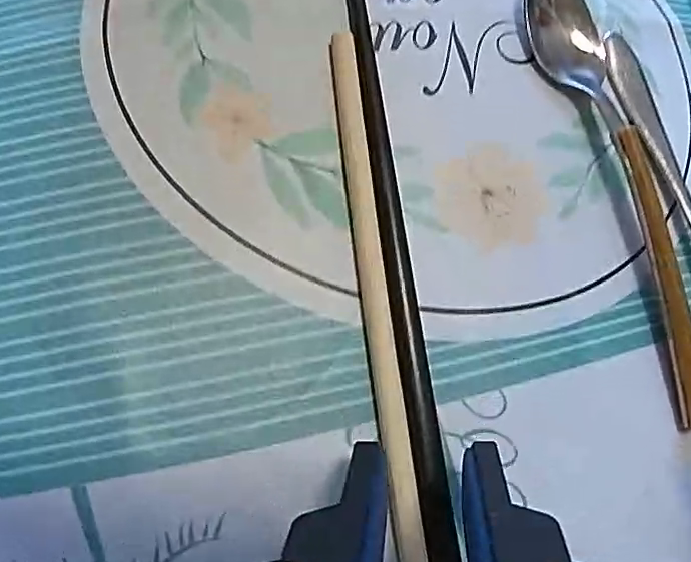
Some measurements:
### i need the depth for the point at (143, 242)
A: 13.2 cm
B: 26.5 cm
A

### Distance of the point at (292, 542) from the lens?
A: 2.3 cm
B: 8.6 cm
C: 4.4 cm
B

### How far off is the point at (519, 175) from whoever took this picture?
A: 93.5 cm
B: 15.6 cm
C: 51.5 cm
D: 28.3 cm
B

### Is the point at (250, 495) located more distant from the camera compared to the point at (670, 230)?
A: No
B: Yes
A

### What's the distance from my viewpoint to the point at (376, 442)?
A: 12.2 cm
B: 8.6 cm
A

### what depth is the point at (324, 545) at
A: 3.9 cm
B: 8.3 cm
B

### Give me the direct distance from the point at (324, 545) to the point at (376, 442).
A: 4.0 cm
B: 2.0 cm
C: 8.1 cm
A

